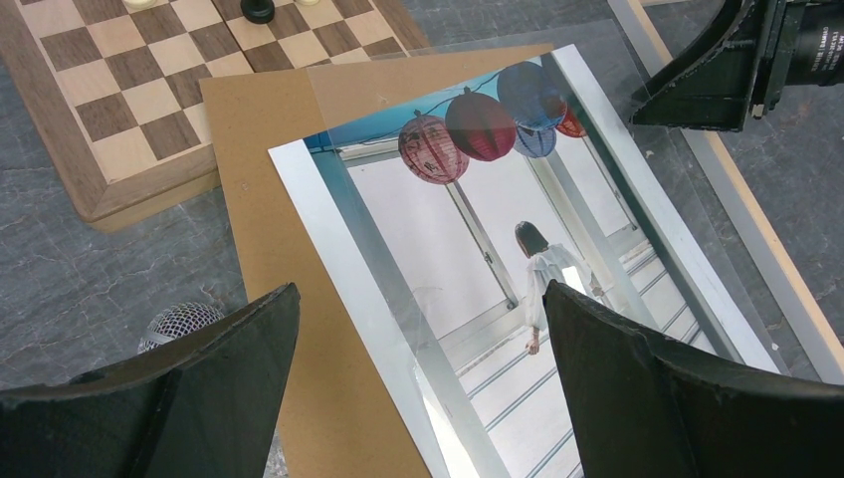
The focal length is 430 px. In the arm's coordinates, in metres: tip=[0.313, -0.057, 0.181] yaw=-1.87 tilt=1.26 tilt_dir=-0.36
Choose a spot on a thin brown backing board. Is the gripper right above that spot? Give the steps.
Thin brown backing board: pixel (346, 440)
Going straight down, the gripper lands at: (385, 350)
Error right in the image ≈ -0.022 m
Error up in the image ≈ -0.056 m
Image right, in the arm's axes = (cos(yaw), sin(yaw)) = (cos(-1.87), sin(-1.87)) = (-0.295, -0.956)
Image up, in the arm's axes = (-sin(yaw), cos(yaw)) = (0.956, -0.295)
Move = error right * image right + error up * image up = -0.022 * (-0.295, -0.956) + (-0.056) * (0.956, -0.295) = (-0.047, 0.038) m
New position = tip + move = (0.313, -0.057) + (-0.047, 0.038) = (0.266, -0.019) m
Distance to move = sqrt((-0.047)^2 + 0.038^2) = 0.060 m
Lined up (within 0.02 m)? 0.060 >= 0.02, so no
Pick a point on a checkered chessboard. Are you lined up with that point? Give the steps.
Checkered chessboard: pixel (130, 59)
Going straight down, the gripper lands at: (385, 350)
Error right in the image ≈ -0.193 m
Error up in the image ≈ 0.199 m
Image right, in the arm's axes = (cos(yaw), sin(yaw)) = (cos(-1.87), sin(-1.87)) = (-0.295, -0.956)
Image up, in the arm's axes = (-sin(yaw), cos(yaw)) = (0.956, -0.295)
Move = error right * image right + error up * image up = -0.193 * (-0.295, -0.956) + 0.199 * (0.956, -0.295) = (0.247, 0.126) m
New position = tip + move = (0.313, -0.057) + (0.247, 0.126) = (0.560, 0.069) m
Distance to move = sqrt(0.247^2 + 0.126^2) = 0.277 m
Lined up (within 0.02 m)? 0.277 >= 0.02, so no
